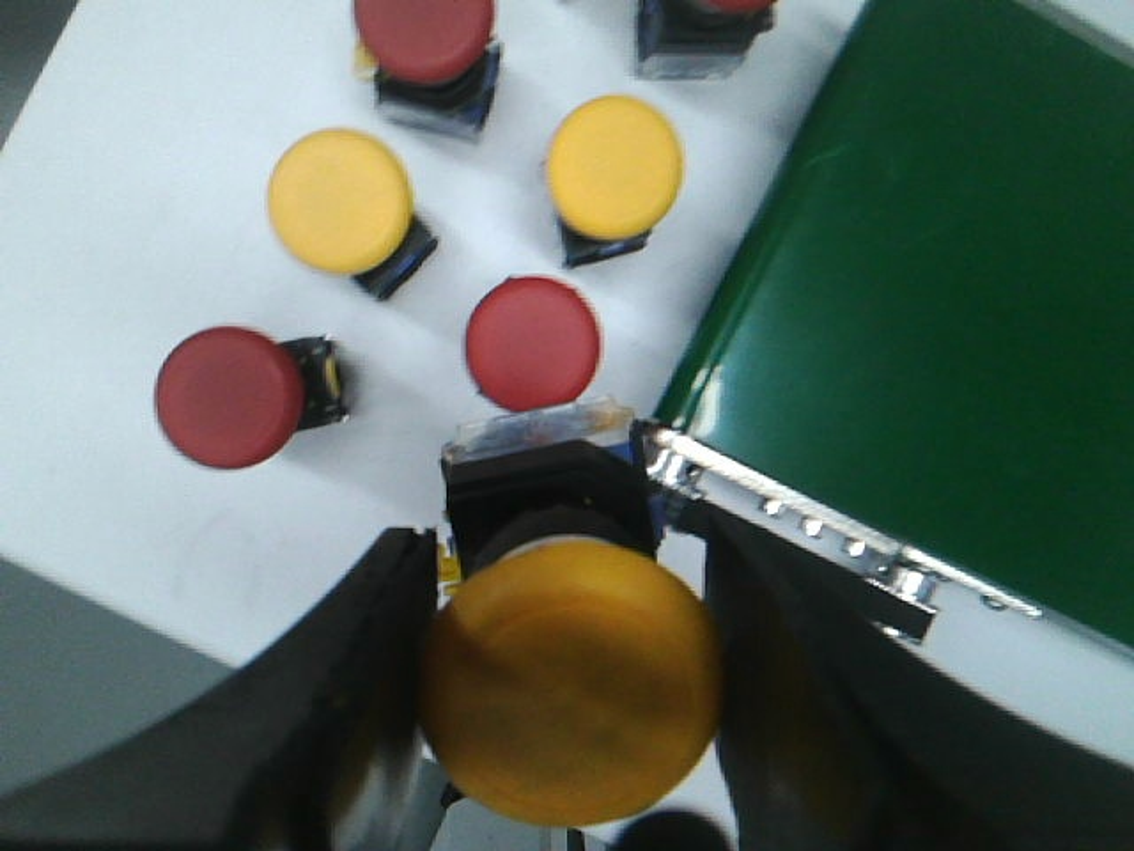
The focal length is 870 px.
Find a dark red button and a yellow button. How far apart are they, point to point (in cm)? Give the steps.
Dark red button: pixel (534, 344), depth ≈ 24.0 cm
Yellow button: pixel (341, 195), depth ≈ 23.4 cm
Offset across the image ≈ 6.5 cm
Depth offset = 24.0 − 23.4 = 0.6 cm
Straight-line distance = √(offset across the image² + depth offset²) = √(6.5² + 0.6²) = 6.5 cm
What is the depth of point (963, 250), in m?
0.25
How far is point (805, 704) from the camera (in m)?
0.09
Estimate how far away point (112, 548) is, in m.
0.31
